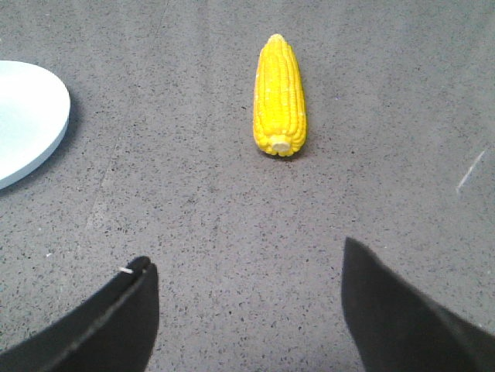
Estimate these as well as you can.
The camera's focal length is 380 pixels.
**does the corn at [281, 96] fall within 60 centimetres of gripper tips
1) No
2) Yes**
2

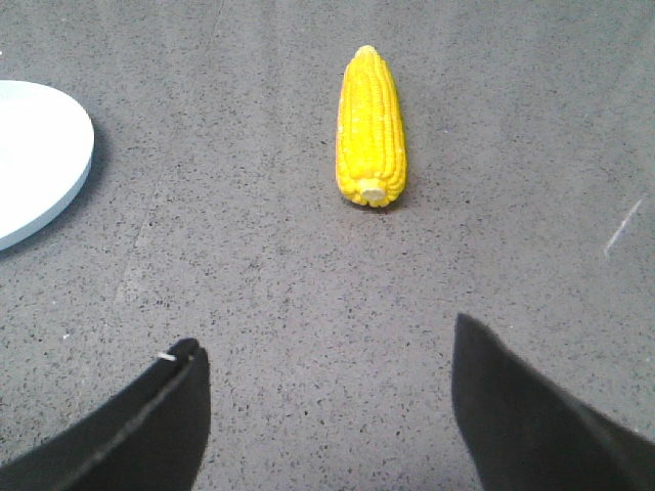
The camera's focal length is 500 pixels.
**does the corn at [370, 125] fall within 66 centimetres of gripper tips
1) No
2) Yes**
2

